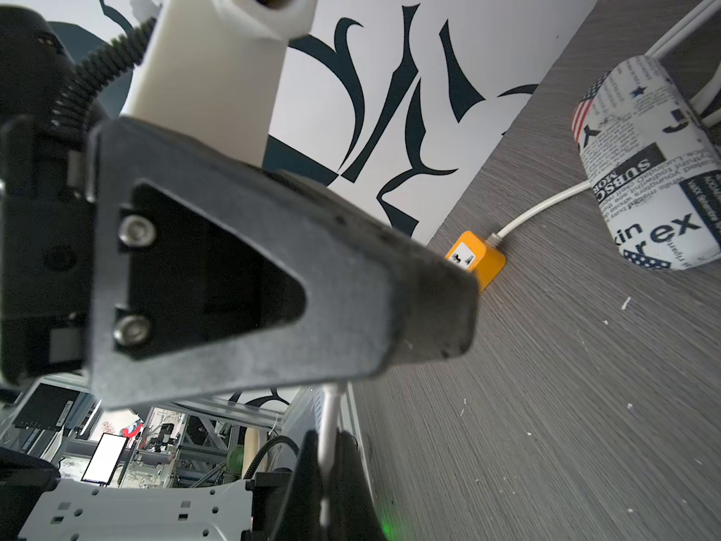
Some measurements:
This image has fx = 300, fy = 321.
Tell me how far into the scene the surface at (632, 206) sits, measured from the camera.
~21.8 centimetres
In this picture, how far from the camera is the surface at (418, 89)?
~42.0 centimetres
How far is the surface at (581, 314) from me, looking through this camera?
~26.1 centimetres
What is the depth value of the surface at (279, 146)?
~42.2 centimetres
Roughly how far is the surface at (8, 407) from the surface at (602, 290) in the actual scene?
~42.3 centimetres
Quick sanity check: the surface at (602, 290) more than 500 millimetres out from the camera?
no
